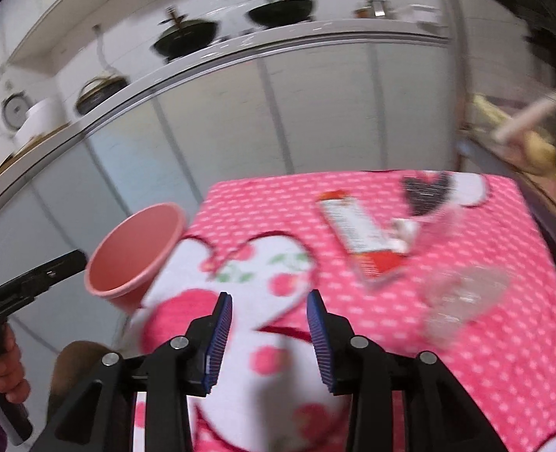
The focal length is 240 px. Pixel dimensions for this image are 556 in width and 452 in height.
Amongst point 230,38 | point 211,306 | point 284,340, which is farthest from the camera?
point 230,38

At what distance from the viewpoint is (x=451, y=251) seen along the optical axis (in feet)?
0.680

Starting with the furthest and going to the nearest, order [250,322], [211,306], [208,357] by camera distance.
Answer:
[211,306]
[250,322]
[208,357]

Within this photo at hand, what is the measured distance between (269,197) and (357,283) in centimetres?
19.1

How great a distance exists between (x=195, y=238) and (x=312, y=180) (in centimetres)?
18.7

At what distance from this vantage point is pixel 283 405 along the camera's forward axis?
14.3 centimetres

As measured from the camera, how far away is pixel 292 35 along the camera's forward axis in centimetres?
58.7

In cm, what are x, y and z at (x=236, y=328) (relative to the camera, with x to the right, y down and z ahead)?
(-3.8, 9.5, 20.5)

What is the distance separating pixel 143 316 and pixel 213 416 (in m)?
0.142

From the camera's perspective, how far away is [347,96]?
0.737 m

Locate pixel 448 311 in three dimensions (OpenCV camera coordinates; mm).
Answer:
(143, 69, 152)

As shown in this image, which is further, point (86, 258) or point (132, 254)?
point (132, 254)

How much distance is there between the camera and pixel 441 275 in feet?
0.628

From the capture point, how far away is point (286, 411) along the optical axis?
13.8cm

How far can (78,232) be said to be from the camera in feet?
2.120

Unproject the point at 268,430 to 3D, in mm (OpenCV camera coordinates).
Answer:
(-5, 150, 127)

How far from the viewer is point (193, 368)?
65 millimetres

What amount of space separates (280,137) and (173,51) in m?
0.616

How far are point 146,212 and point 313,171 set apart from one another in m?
0.666

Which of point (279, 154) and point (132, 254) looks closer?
point (132, 254)

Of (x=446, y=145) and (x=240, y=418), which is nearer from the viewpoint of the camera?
(x=240, y=418)

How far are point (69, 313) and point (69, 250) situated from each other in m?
0.221

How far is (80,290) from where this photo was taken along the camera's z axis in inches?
23.51
